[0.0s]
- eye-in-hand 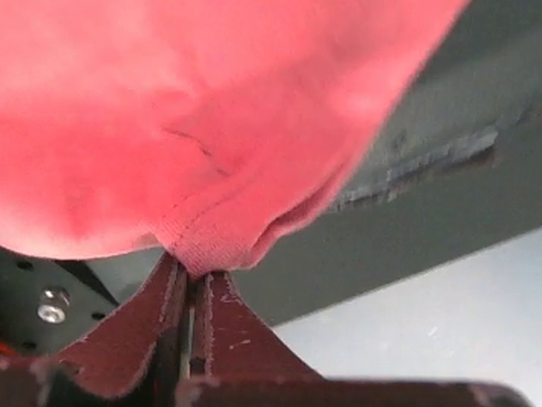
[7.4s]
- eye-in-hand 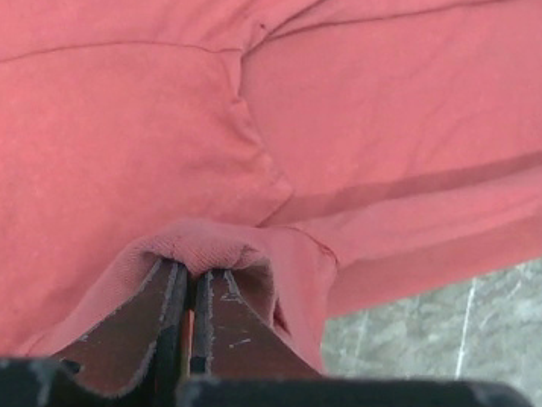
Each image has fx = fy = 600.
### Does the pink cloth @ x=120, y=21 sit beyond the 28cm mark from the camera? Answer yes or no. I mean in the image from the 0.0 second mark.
No

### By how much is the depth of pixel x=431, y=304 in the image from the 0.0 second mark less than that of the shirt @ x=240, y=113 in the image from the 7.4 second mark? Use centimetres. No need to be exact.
10

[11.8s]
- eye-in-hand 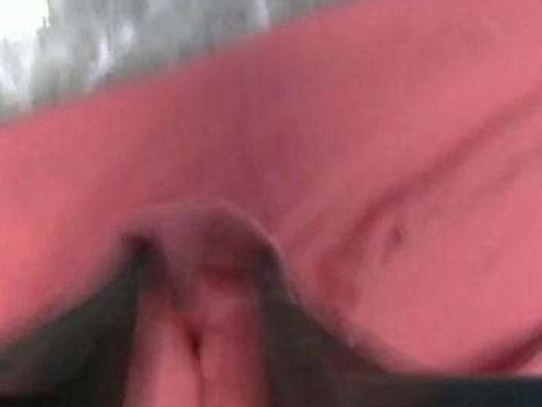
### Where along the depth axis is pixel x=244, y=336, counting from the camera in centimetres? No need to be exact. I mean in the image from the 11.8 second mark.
22

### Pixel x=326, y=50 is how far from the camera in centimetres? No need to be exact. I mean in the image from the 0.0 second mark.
15

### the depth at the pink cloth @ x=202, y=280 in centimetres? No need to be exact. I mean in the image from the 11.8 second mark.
21

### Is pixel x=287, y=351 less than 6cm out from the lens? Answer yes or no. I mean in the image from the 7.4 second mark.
No

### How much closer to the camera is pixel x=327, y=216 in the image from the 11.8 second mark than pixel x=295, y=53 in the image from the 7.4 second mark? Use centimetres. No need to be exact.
16

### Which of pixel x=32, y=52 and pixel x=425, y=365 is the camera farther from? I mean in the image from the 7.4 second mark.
pixel x=425, y=365

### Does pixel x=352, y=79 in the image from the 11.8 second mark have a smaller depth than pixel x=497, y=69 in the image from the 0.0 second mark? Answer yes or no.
No

